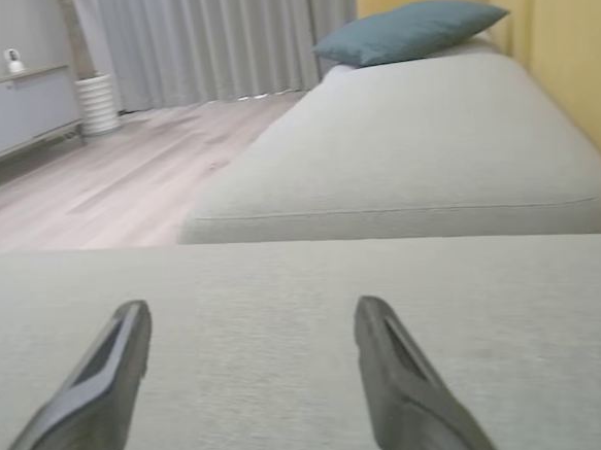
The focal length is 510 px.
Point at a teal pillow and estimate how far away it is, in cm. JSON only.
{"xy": [425, 26], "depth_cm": 153.2}
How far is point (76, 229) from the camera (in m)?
1.791
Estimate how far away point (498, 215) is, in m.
0.554
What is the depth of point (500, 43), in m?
1.693
